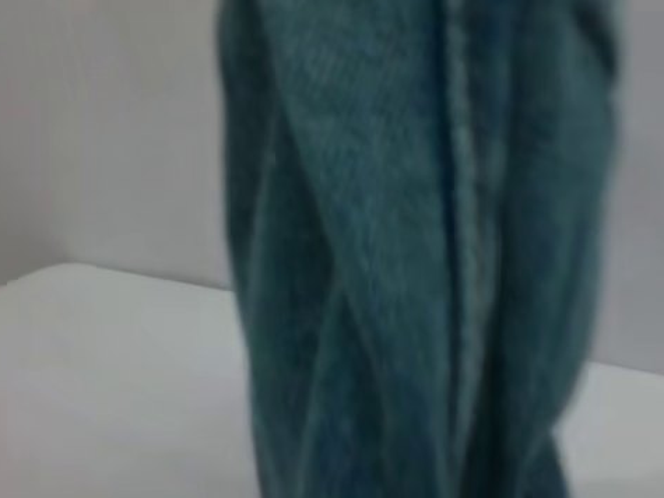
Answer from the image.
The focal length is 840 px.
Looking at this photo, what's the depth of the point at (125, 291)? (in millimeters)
~667mm
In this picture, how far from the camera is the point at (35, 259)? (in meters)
~0.746m
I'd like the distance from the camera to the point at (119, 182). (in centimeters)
~64.7cm
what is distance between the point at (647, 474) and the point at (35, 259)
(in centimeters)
~55.7cm
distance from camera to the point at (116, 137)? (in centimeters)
~62.8cm
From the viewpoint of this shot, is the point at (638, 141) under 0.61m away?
yes
